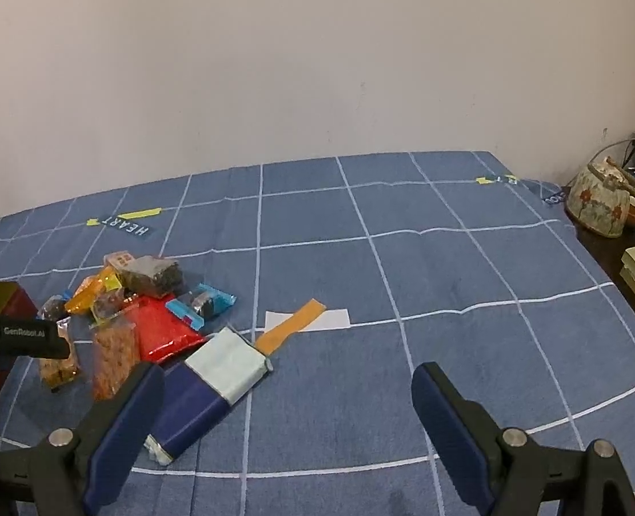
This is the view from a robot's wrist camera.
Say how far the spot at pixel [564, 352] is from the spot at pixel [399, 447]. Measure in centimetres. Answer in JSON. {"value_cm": 18}
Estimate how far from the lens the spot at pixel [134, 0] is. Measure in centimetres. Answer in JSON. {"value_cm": 38}
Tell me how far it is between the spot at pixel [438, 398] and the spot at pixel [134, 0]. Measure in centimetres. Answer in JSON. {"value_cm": 61}
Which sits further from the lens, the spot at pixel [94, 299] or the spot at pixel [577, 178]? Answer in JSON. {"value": "spot at pixel [577, 178]"}
